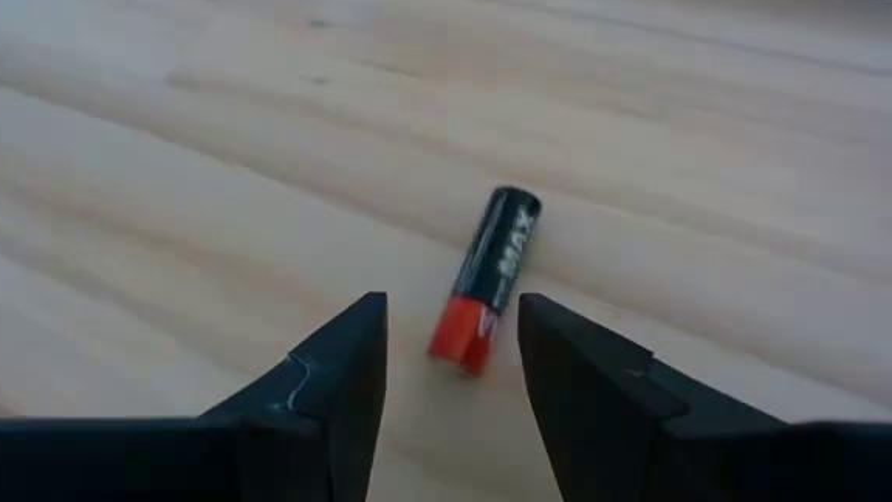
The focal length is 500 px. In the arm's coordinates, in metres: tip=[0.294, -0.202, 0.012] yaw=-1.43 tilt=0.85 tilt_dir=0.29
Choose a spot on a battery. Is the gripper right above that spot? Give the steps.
Battery: pixel (493, 262)
Where the gripper would land: (455, 328)
Gap right in the image ≈ 0.010 m
Gap up in the image ≈ 0.017 m
Image right, in the arm's axes = (cos(yaw), sin(yaw)) = (cos(-1.43), sin(-1.43)) = (0.140, -0.990)
Image up, in the arm's axes = (-sin(yaw), cos(yaw)) = (0.990, 0.140)
Move = gap right × image right + gap up × image up = 0.010 × (0.140, -0.990) + 0.017 × (0.990, 0.140) = (0.018, -0.008) m
Goal = tip + move = (0.294, -0.202) + (0.018, -0.008) = (0.312, -0.210) m
Length of the move = √(0.018² + (-0.008)²) = 0.01970 m
Lined up (within 0.02 m)? 0.01970 < 0.02, so yes
